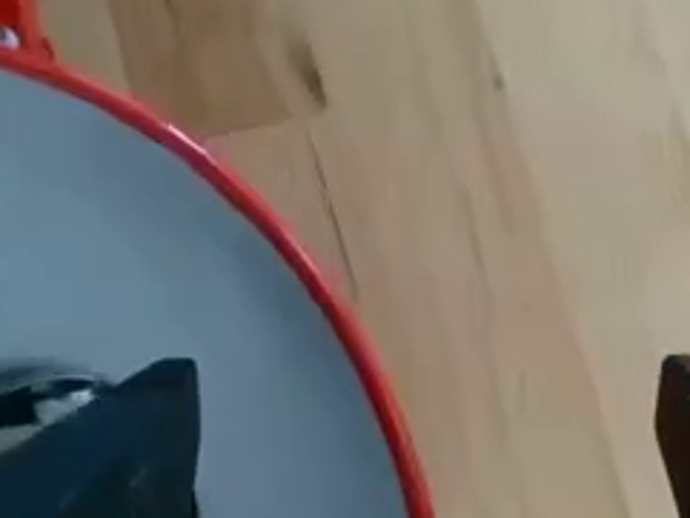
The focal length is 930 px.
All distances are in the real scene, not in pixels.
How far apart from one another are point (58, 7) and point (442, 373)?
132mm

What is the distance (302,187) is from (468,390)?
0.066 metres

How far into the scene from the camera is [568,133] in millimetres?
246

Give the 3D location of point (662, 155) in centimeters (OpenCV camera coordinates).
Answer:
(8.6, -2.8, 24.9)

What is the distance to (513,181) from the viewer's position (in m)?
0.242

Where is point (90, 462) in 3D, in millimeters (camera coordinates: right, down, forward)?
(-21, 17, 79)

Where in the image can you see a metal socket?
(18, 410)

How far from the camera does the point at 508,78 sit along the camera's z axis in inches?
9.64

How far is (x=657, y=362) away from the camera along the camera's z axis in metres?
0.242

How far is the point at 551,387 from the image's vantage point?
0.238 metres

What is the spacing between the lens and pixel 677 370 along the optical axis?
10.4 cm

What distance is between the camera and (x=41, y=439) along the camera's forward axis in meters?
0.084

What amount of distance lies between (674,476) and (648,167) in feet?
0.518

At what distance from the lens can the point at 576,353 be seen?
0.240m

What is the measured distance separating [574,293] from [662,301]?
0.025 metres
